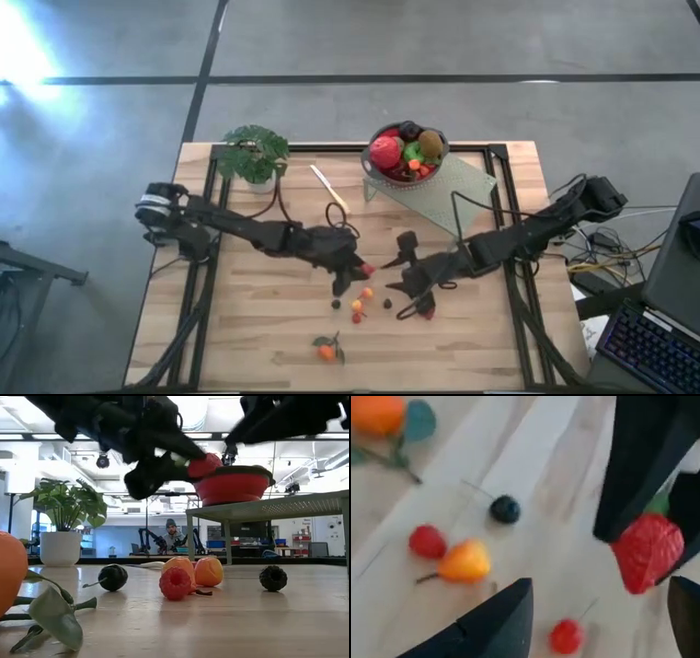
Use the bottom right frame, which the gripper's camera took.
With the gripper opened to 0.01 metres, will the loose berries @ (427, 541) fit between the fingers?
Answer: nope
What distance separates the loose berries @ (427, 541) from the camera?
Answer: 0.241 metres
